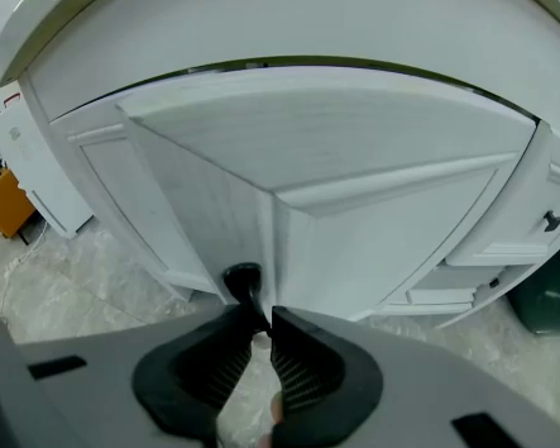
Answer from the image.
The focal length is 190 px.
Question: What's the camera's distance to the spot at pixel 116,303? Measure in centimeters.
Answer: 60.1 centimeters

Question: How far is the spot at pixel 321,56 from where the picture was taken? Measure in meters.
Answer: 0.098 meters

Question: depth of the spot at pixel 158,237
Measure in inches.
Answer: 12.5 inches

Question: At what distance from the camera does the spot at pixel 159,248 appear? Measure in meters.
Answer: 0.355 meters

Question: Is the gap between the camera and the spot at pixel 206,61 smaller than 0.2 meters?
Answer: Yes

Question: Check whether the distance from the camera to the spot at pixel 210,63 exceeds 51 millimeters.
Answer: Yes

